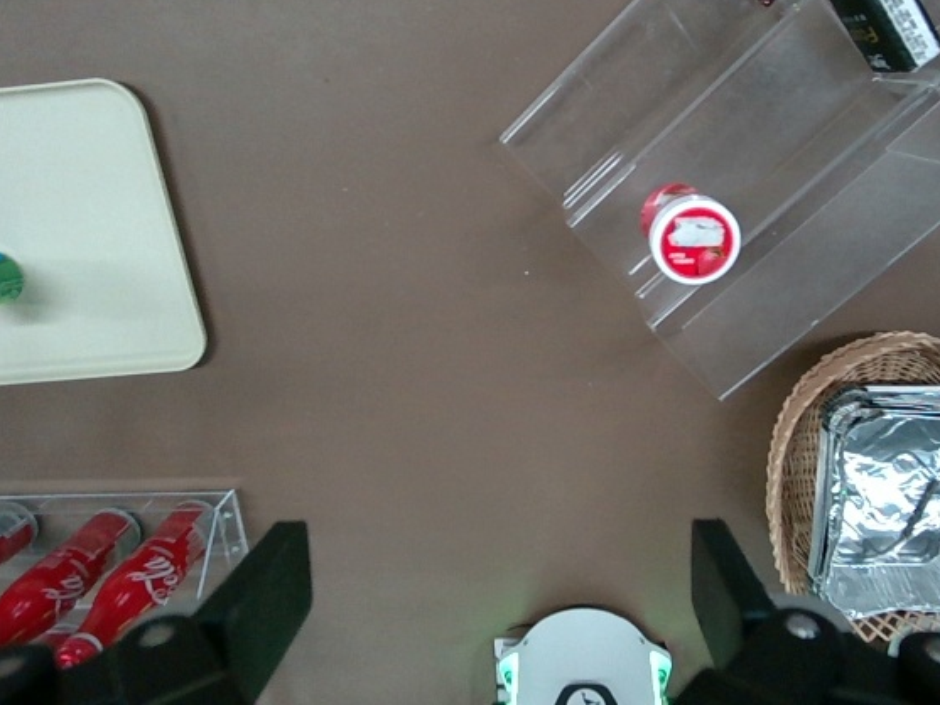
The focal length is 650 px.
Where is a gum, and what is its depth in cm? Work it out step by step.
Position in the image: (5, 280)
Edges: (10, 258), (10, 302)
Size in the image = 302 - 258 = 44 px
True size ≈ 4.0 cm
Distance from the camera = focal length * true size / size in the image = 650 * 4.0 / 44 = 59.1 cm
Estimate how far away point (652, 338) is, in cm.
60.3
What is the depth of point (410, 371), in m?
0.621
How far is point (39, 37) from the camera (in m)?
0.537
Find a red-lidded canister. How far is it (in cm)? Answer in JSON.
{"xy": [692, 238], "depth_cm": 39.9}
